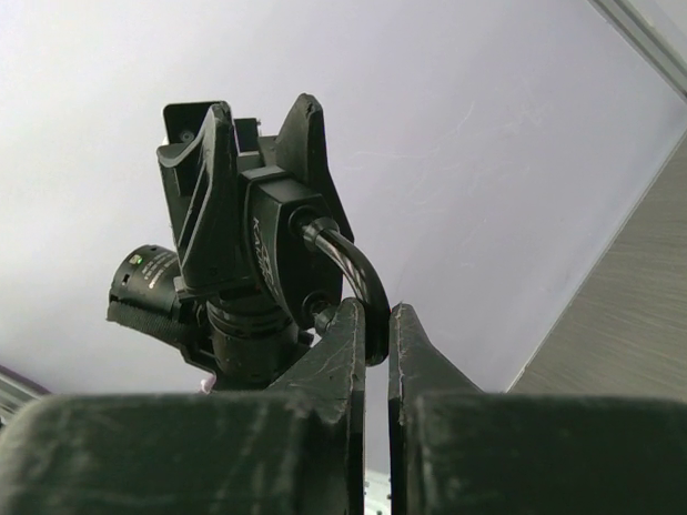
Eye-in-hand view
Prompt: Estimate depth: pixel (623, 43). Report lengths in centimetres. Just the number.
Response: 77.5

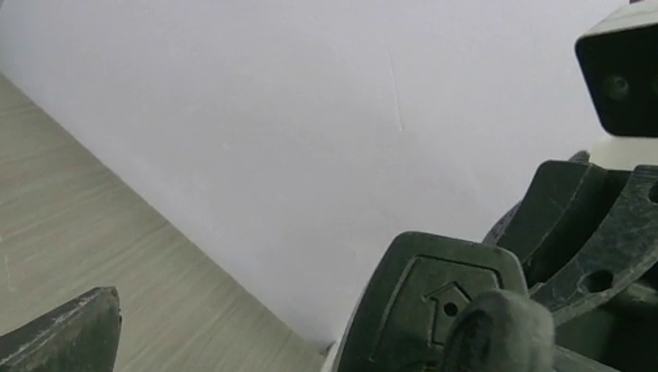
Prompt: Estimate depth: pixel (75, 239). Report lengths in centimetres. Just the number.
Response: 64.2

